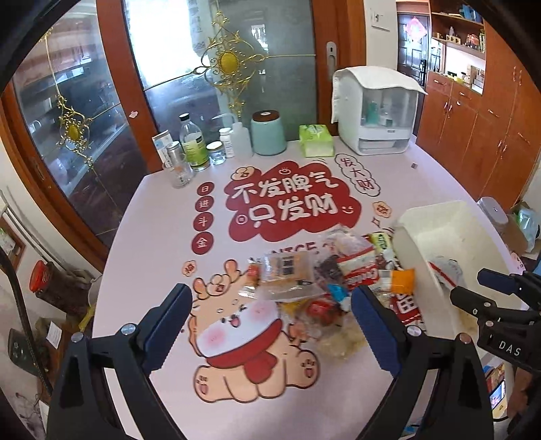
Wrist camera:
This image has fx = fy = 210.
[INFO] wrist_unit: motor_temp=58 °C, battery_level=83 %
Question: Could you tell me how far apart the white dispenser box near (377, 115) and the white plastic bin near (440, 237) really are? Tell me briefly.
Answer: Roughly 40.5cm.

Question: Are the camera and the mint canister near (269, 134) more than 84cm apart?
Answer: No.

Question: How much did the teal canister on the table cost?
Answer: The photo can't tell us what the canister cost.

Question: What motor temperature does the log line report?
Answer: 58 °C

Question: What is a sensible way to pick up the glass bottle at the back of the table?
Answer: Grip its body gently, keep upright

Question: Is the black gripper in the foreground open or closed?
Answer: Open

